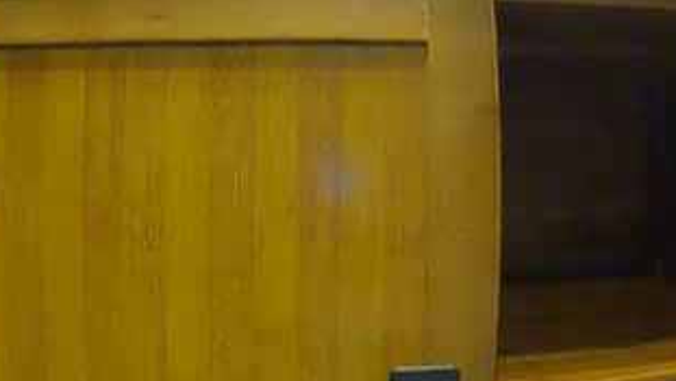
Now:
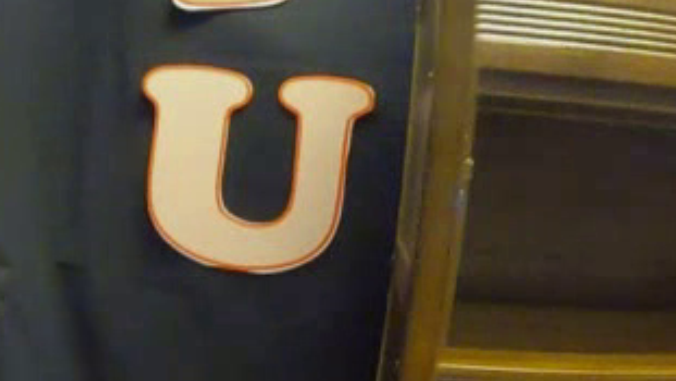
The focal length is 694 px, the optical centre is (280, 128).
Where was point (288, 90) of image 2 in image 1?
hidden
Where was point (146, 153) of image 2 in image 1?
out of view
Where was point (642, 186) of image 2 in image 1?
hidden
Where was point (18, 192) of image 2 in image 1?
out of view
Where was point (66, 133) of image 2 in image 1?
out of view
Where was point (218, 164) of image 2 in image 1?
out of view
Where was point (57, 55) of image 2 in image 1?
out of view
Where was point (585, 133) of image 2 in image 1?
hidden
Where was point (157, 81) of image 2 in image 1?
out of view
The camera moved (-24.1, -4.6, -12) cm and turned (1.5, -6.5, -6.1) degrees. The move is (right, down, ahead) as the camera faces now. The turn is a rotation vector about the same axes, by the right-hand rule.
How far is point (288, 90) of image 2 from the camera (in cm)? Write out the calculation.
Match in image 1: hidden, so can't triangulate
Depth by eye ≈ 93.8 cm
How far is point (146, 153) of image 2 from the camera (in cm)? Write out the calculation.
Match in image 1: out of view, so can't triangulate
Depth by eye ≈ 98.6 cm
